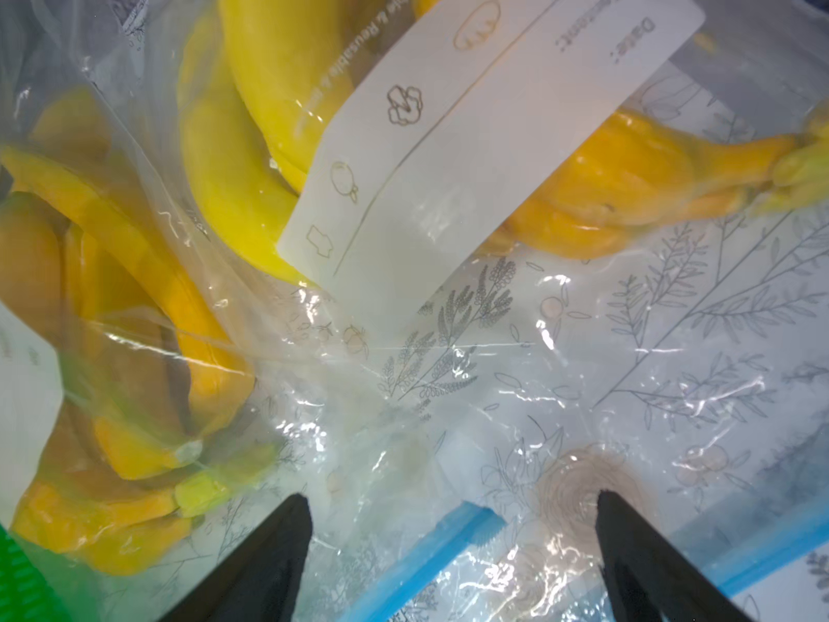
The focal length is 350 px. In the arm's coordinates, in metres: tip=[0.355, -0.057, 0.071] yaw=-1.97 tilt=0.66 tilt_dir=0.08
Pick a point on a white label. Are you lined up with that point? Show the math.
White label: pixel (503, 79)
Spot straight below the gripper: (497, 454)
Gap right in the picture ≈ 0.017 m
Gap up in the picture ≈ 0.112 m
Picture right, in the arm's axes = (cos(yaw), sin(yaw)) = (cos(-1.97), sin(-1.97)) = (-0.389, -0.921)
Picture up, in the arm's axes = (-sin(yaw), cos(yaw)) = (0.921, -0.389)
Move = gap right × picture right + gap up × picture up = 0.017 × (-0.389, -0.921) + 0.112 × (0.921, -0.389) = (0.097, -0.059) m
Target = tip + move = (0.355, -0.057) + (0.097, -0.059) = (0.452, -0.116) m
Distance to move = √(0.097² + (-0.059)²) = 0.114 m
Lined up (within 0.02 m)? 0.114 ≥ 0.02, so no
